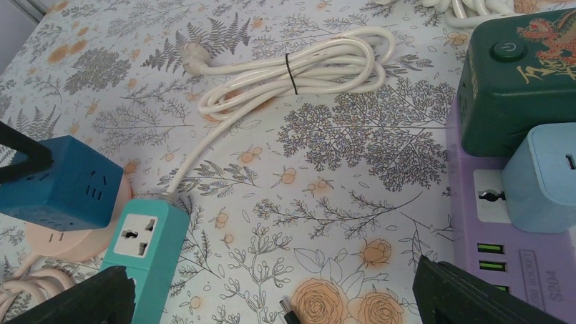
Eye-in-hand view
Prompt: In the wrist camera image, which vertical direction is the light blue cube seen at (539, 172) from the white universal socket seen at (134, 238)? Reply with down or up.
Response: up

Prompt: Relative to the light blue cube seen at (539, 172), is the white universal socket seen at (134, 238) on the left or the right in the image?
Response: left

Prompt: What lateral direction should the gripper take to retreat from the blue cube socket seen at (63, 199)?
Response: right

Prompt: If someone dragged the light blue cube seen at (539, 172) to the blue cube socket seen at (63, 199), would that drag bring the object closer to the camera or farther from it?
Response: farther

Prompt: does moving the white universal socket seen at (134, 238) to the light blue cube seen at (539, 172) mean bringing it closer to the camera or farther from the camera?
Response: closer

